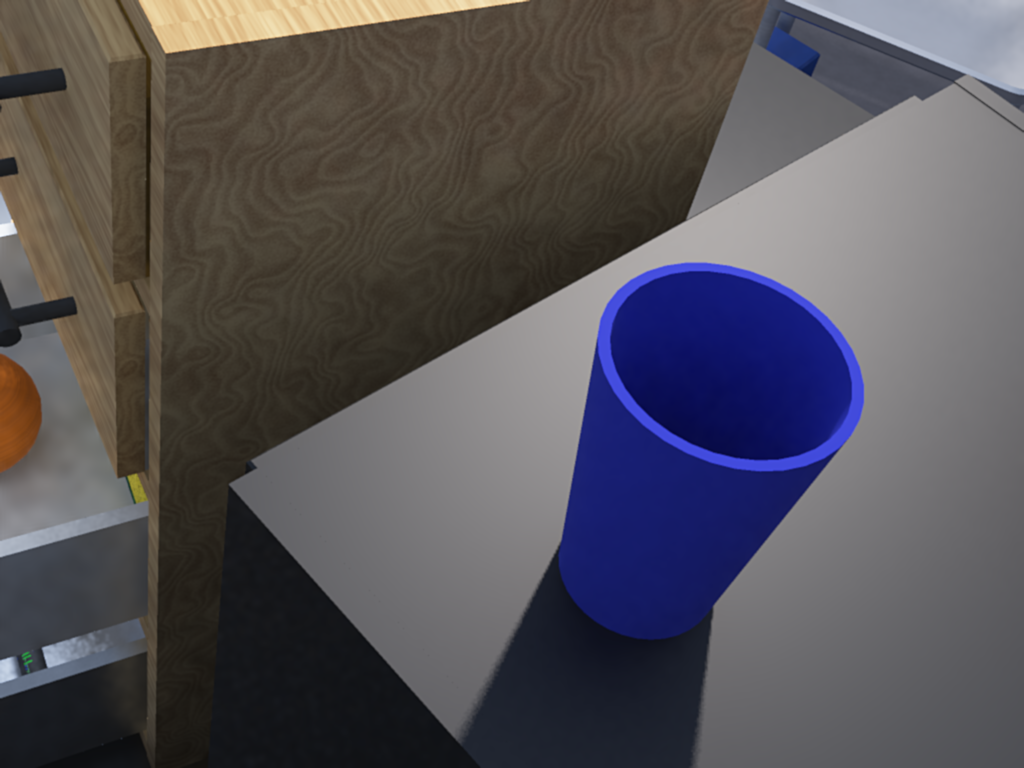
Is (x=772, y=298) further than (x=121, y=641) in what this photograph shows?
No

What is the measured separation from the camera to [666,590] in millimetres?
383

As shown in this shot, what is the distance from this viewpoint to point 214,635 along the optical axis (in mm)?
729

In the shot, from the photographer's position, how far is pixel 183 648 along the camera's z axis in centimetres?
72.4

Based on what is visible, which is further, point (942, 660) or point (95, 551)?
point (95, 551)

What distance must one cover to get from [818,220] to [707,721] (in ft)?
0.71

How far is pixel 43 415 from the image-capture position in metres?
0.79

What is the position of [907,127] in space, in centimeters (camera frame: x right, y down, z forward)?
(15.6, -10.1, 58.6)

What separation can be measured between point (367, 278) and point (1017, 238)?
0.808ft

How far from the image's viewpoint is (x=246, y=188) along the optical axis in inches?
20.02

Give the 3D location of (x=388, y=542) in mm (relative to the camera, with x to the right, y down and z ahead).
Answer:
(-34, 44, 412)

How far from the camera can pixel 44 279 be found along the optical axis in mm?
675

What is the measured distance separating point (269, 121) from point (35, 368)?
0.38 metres

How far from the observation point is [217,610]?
71.2 cm

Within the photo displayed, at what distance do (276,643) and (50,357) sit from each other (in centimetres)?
43.1

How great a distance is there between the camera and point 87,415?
797 millimetres

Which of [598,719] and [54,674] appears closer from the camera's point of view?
[598,719]
